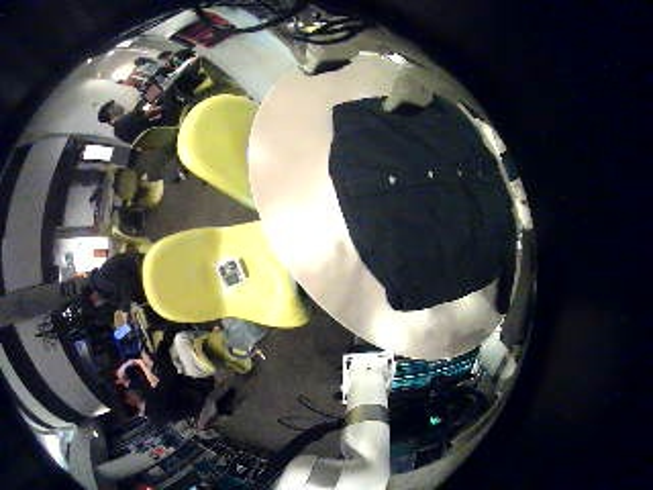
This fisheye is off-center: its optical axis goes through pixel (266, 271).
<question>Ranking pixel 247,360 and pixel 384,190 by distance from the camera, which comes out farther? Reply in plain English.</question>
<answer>Pixel 247,360 is deeper.</answer>
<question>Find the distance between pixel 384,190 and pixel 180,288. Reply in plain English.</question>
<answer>Somewhere around 79.6 centimeters.</answer>
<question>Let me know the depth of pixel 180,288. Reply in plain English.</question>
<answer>About 66.5 centimeters from the camera.</answer>
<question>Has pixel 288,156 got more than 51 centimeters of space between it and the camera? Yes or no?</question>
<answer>no</answer>
